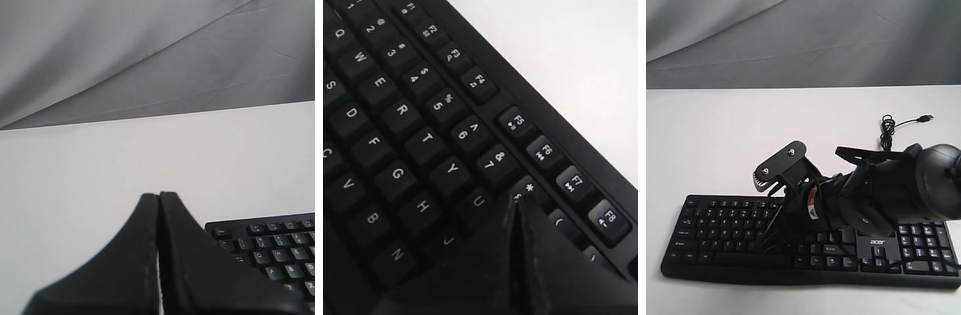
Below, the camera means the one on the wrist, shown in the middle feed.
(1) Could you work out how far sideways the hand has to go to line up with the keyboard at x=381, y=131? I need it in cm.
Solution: Probably 6.1 cm left.
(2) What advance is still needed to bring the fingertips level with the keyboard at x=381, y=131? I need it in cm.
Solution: Looks like 4.3 cm.
